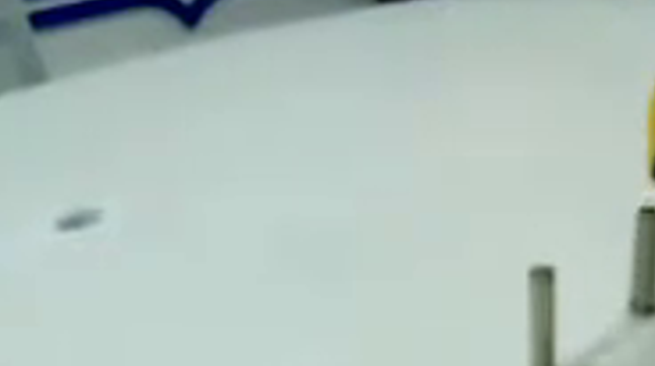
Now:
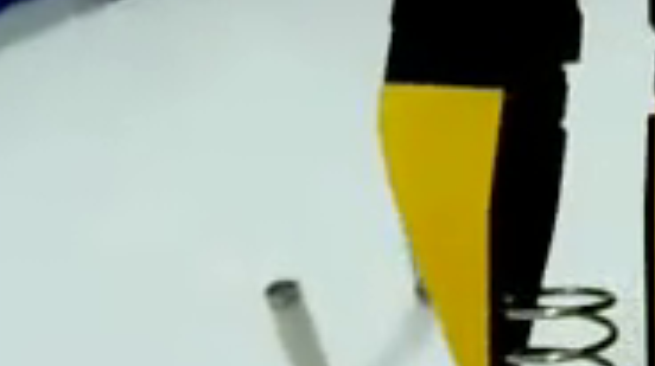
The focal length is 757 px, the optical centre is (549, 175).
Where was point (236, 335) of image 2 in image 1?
[484, 299]
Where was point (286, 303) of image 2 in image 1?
[541, 284]
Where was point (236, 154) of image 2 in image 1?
[496, 169]
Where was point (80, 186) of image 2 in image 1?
[352, 163]
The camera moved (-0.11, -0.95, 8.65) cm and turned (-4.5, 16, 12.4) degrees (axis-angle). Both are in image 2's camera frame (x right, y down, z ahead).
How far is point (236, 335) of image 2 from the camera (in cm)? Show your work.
In image 1: (484, 299)
Lens distortion: too large to triangulate
Estimated depth ≈ 28.9 cm
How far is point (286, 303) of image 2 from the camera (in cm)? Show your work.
In image 1: (541, 284)
Lens distortion: too large to triangulate
Estimated depth ≈ 21.2 cm
